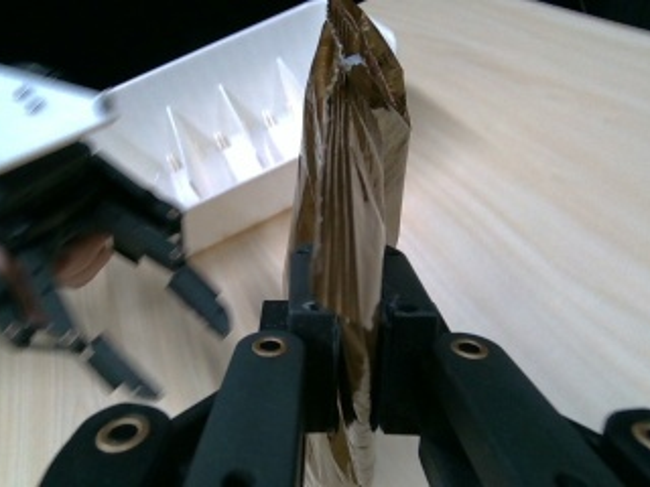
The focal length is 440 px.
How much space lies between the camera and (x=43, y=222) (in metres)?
0.20

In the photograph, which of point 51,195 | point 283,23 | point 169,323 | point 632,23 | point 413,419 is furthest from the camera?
point 632,23

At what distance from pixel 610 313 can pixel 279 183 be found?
214mm

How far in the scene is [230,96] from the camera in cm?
39.8

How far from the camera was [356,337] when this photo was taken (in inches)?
3.13

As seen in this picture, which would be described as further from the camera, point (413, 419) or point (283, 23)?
point (283, 23)

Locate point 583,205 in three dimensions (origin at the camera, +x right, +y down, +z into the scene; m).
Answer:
(0.163, -0.024, 0.287)

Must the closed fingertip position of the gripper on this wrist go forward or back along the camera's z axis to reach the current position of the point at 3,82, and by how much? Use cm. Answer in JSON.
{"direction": "forward", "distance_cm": 5.5}

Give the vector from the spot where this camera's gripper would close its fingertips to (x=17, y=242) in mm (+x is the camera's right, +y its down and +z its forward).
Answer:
(-143, -7, 80)

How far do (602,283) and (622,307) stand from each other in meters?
0.02

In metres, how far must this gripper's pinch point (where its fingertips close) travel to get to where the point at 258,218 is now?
0.23

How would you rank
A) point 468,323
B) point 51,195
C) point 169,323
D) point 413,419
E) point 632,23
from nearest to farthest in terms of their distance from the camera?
point 413,419 < point 51,195 < point 468,323 < point 169,323 < point 632,23

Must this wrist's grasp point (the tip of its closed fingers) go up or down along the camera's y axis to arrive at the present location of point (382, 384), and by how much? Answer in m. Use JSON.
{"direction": "down", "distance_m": 0.019}

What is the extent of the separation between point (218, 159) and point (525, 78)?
0.28 meters

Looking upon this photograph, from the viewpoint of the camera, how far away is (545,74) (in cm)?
38.7

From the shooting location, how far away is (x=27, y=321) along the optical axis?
0.622 ft

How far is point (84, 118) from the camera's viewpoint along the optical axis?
0.566 feet

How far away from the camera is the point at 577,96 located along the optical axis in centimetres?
35.7

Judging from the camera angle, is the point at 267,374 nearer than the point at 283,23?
Yes

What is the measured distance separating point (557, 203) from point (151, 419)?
0.973 feet

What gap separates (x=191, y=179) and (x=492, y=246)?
24.5 cm

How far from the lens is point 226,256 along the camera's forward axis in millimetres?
336

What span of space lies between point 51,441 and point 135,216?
162 millimetres

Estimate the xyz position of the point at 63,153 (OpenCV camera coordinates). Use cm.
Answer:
(-13.0, -4.5, 21.2)

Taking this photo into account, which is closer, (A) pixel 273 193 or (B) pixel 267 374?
(B) pixel 267 374

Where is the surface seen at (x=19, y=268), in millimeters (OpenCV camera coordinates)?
(-141, 12, 195)

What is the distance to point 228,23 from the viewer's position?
2.760 ft
